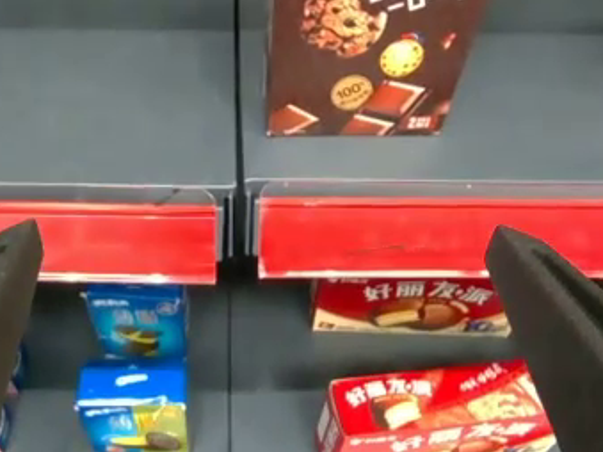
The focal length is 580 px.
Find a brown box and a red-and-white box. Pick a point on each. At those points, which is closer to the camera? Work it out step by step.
Brown box: at (377, 0), depth: about 25.3 cm
Red-and-white box: at (417, 420), depth: about 56.7 cm
Depths: 25.3 < 56.7
Answer: brown box
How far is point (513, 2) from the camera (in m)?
0.402
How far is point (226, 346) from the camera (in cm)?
74.2
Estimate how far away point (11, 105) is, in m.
0.322
